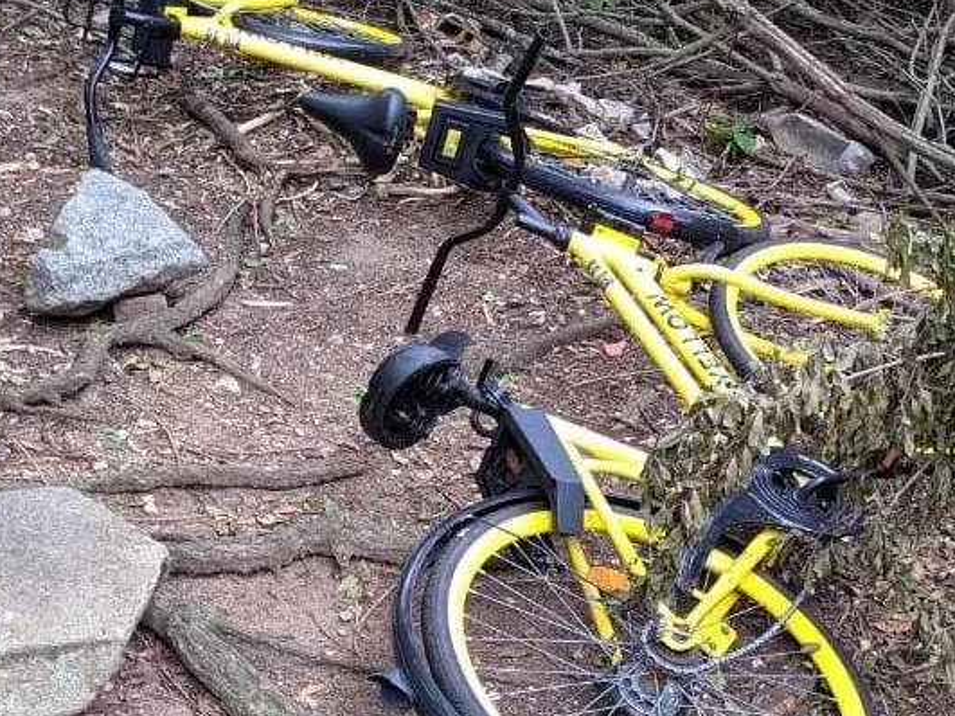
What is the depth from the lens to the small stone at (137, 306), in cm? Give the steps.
Edges: (112, 314), (167, 300)
Real size parallel to the image plane: about 17.8 cm
Size in the image = sqrt((167 - 112)^2 + (314 - 300)^2) = 57 px
Focal length: about 1450 px
Distance = focal length * real size / size in the image = 1450 * 17.8 / 57 = 452.8 cm
